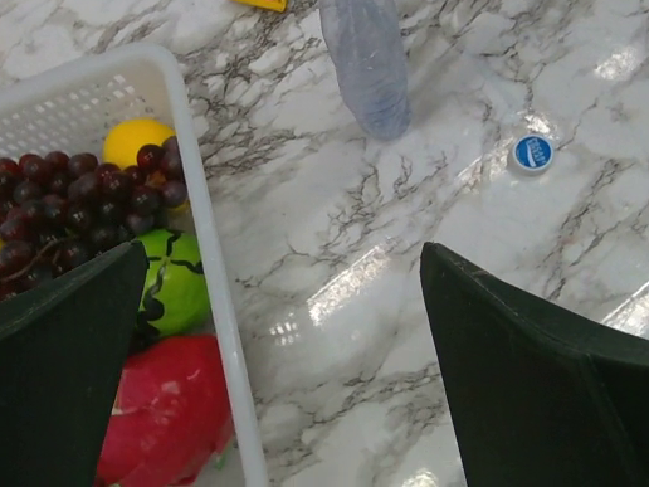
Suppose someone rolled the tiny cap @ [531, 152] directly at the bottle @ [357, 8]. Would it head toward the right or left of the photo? left
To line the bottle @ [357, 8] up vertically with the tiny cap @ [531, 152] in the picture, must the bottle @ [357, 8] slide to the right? yes
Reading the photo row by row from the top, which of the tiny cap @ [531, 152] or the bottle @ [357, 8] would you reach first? the bottle
